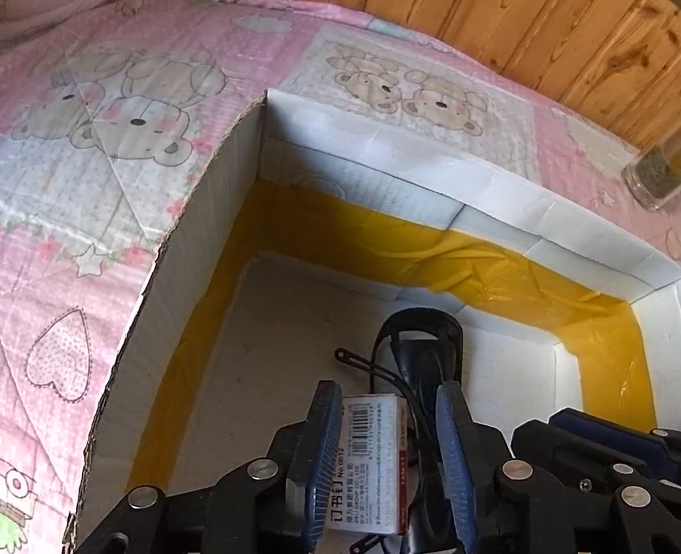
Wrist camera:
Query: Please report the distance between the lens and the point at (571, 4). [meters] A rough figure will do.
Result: Around 0.31 m.
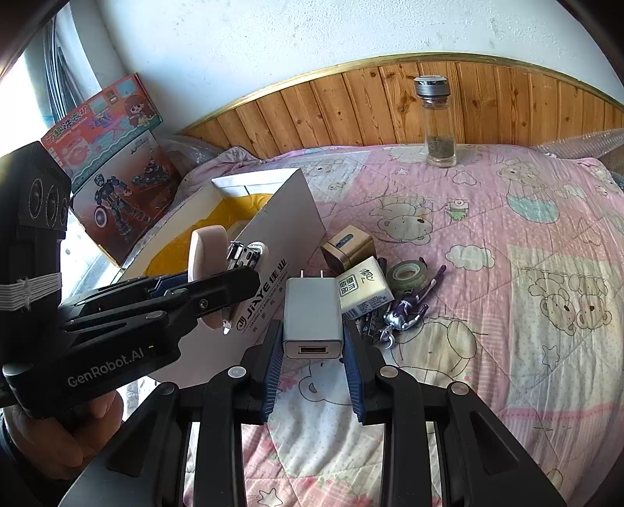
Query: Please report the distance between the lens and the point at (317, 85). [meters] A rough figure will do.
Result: Around 0.48 m.
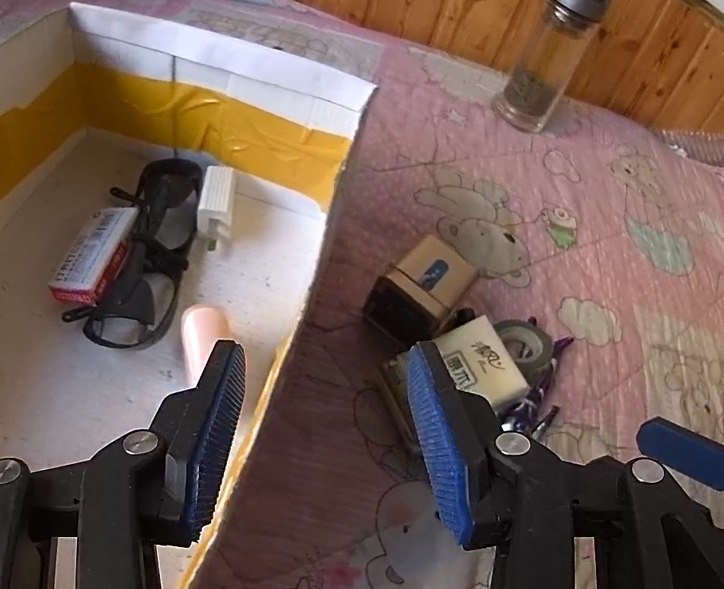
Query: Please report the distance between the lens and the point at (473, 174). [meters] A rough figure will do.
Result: Around 0.41 m.
